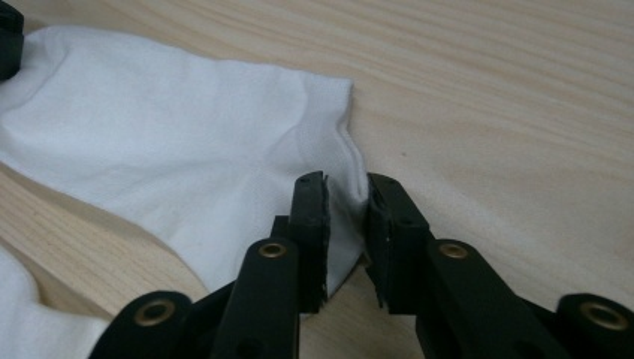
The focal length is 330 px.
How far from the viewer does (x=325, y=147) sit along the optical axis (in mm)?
104

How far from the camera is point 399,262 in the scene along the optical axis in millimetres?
73

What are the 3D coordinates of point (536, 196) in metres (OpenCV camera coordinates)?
(0.077, 0.006, 0.113)

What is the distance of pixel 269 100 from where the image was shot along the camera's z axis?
122 mm

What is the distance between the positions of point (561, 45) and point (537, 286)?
0.102 m

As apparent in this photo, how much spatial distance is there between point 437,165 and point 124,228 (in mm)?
118

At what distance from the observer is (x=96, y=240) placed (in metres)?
0.121

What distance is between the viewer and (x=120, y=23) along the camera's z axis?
164 mm

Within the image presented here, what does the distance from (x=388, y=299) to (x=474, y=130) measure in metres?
0.081

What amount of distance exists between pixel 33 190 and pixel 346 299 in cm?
12.6

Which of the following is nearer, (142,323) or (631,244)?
(142,323)

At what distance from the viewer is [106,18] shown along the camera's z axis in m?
0.166

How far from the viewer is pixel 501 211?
11.2 cm

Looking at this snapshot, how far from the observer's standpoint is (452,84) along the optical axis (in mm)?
133

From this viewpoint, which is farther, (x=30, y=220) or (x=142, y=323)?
(x=30, y=220)

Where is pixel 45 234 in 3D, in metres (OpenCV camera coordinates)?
(-0.104, 0.021, 0.124)

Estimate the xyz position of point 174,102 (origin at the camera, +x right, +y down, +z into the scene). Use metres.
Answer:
(-0.055, -0.030, 0.126)

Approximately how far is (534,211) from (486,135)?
32mm

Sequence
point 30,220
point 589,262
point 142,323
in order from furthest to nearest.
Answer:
point 30,220
point 589,262
point 142,323

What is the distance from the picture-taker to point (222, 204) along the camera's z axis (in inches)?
3.95

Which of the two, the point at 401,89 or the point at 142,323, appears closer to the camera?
the point at 142,323

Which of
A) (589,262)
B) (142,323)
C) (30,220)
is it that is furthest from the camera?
(30,220)

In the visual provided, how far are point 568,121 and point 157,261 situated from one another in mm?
162
